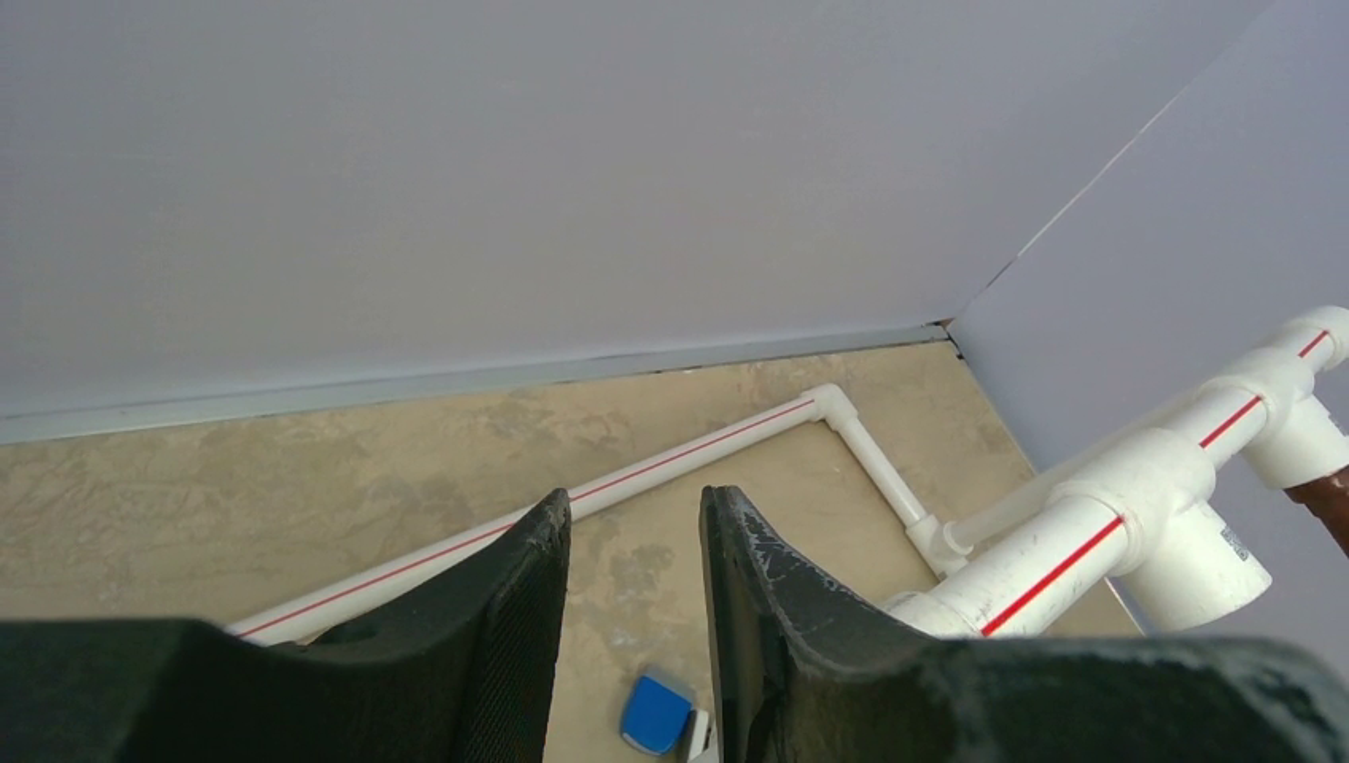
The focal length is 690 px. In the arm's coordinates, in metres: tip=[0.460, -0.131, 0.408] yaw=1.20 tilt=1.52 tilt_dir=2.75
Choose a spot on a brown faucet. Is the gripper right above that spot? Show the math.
Brown faucet: pixel (1313, 499)
Where the gripper would land: below the picture
Offset right in the picture ≈ 0.319 m
Offset up in the picture ≈ 0.079 m
Picture right, in the arm's axes = (cos(yaw), sin(yaw)) = (cos(1.20), sin(1.20)) = (0.362, 0.932)
Picture up, in the arm's axes = (-sin(yaw), cos(yaw)) = (-0.932, 0.362)
Move = offset right × picture right + offset up × picture up = 0.319 × (0.362, 0.932) + 0.079 × (-0.932, 0.362) = (0.042, 0.326) m
New position = tip + move = (0.460, -0.131) + (0.042, 0.326) = (0.502, 0.195) m
Length of the move = √(0.042² + 0.326²) = 0.329 m
Lined up (within 0.02 m)? 0.329 ≥ 0.02, so no
